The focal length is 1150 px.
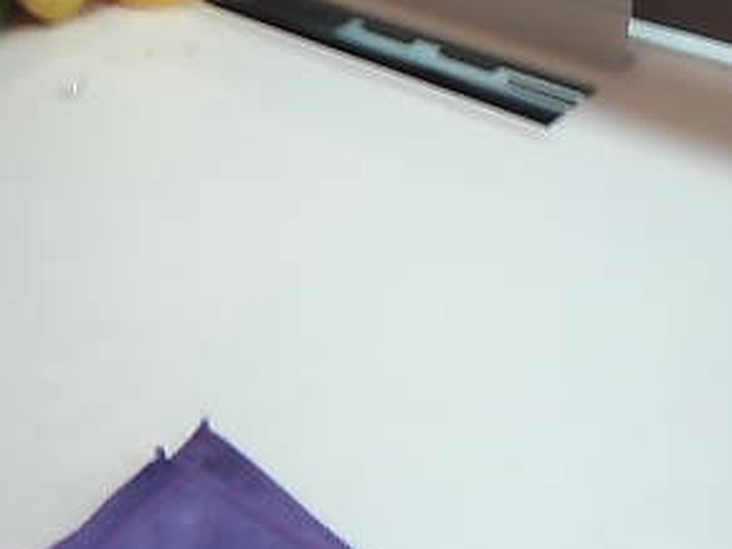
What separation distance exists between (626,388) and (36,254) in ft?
1.139

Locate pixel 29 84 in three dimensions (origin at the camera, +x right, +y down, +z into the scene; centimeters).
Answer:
(-24.8, -14.0, 84.5)

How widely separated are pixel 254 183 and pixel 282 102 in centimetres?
10.5

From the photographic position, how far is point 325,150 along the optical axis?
75.0 cm

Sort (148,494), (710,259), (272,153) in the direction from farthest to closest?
(272,153)
(710,259)
(148,494)

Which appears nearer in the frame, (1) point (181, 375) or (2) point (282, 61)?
(1) point (181, 375)

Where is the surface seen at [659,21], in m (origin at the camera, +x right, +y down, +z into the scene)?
(0.204, -0.176, 0.791)

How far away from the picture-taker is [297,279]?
0.643 meters

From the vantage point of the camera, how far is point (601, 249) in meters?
0.646

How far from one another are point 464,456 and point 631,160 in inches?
10.73

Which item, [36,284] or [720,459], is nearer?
[720,459]

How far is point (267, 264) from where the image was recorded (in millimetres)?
655

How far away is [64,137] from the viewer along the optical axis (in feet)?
2.564

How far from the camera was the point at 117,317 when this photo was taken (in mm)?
626

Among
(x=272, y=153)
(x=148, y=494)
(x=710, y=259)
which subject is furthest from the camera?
(x=272, y=153)

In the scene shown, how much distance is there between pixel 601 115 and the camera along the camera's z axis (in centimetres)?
76.3

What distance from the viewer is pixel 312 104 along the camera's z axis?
80.0cm

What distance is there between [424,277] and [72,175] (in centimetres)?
25.4

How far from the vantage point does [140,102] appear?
2.673 feet

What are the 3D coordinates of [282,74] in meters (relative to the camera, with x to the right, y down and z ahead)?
(-0.061, -0.147, 0.838)

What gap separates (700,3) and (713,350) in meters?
0.293

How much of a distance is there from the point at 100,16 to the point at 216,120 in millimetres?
215
